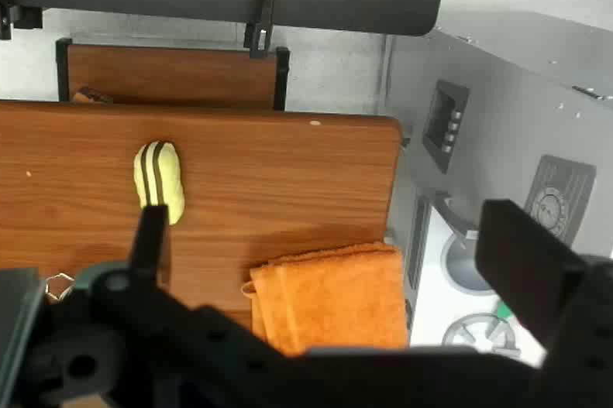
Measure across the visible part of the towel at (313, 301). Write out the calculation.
Real size ~ 18.2 cm
Endpoints: (251, 307), (404, 293)
Apparent size = sqrt((404 - 251)**2 + (307 - 293)**2) = 154 px
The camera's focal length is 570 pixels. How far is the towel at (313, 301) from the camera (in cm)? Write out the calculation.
Depth = focal length * real size / apparent size = 570 * 18.2 / 154 = 67.4 cm
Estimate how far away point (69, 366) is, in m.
0.112
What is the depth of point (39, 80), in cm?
133.4
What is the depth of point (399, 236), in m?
1.147
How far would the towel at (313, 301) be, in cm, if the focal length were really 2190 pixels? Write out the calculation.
Depth = focal length * real size / apparent size = 2190 * 18.2 / 154 = 258.8 cm
